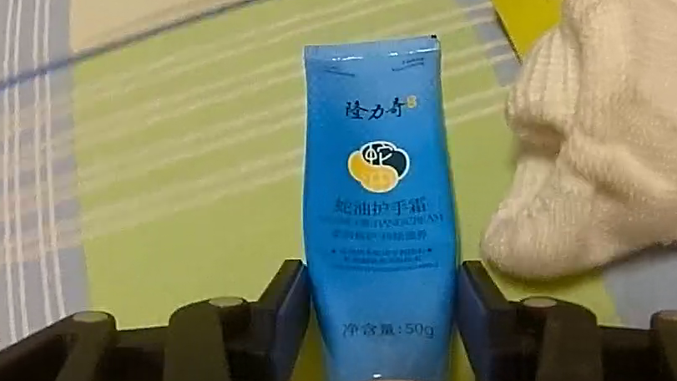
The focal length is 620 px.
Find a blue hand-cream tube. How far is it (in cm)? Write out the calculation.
Pixel: (381, 228)
Opposite edges: (305, 251), (456, 238)
Size in pixels = √((456 - 305)² + (251 - 238)²) = 152 px
Real size ≈ 3.6 cm
Depth = focal length × real size / size in pixels = 620 × 3.6 / 152 = 14.7 cm
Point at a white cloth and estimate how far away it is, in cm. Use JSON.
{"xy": [649, 108], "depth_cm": 12.2}
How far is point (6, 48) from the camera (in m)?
0.223
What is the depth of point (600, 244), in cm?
13.9
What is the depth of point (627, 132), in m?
0.123
